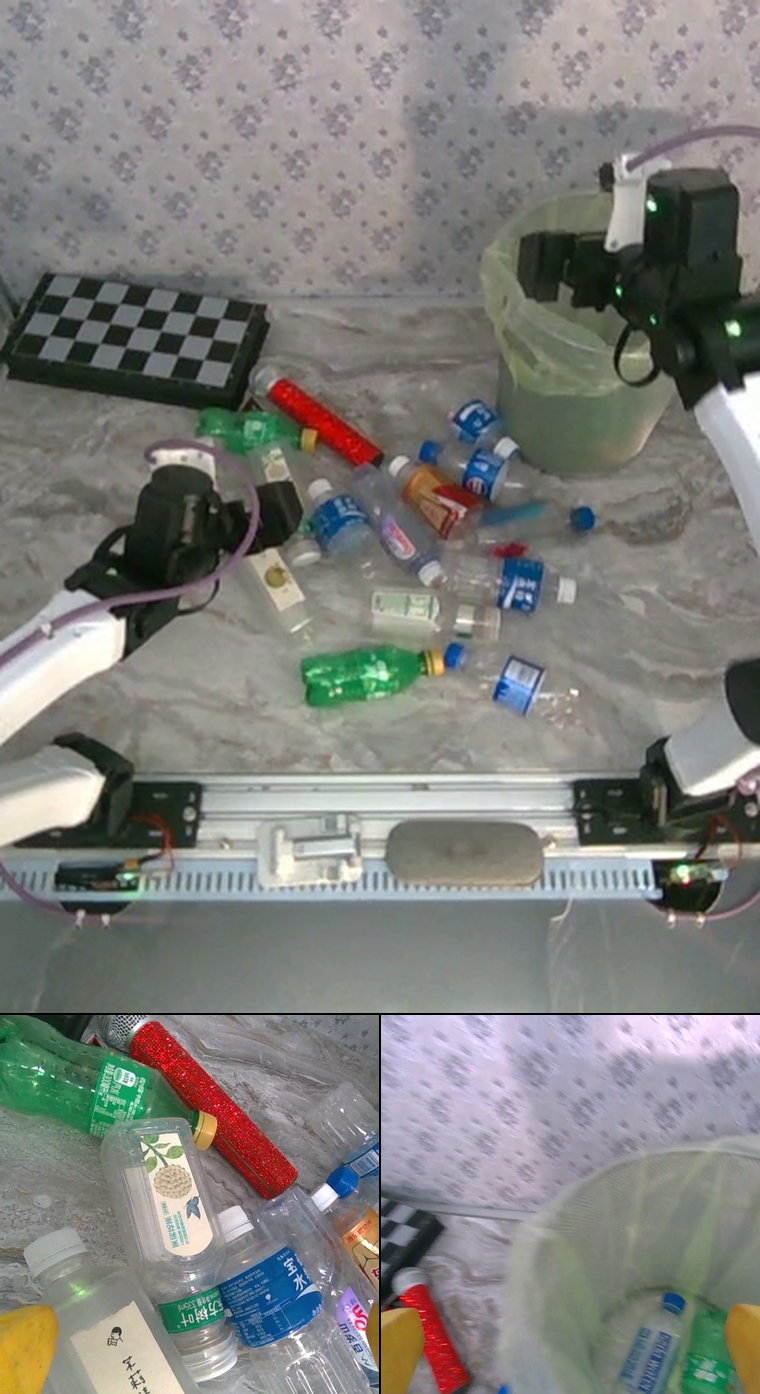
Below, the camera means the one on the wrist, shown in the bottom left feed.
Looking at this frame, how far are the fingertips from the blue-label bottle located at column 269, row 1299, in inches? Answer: 4.2 in
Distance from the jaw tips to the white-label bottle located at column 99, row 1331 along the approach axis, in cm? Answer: 3.4 cm
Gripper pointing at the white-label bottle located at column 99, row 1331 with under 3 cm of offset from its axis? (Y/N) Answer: N
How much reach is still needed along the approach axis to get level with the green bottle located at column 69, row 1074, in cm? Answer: 14.2 cm
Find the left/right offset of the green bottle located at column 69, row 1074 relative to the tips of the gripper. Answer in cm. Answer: left by 9.0 cm
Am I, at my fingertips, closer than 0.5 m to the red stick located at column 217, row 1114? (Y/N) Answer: Y
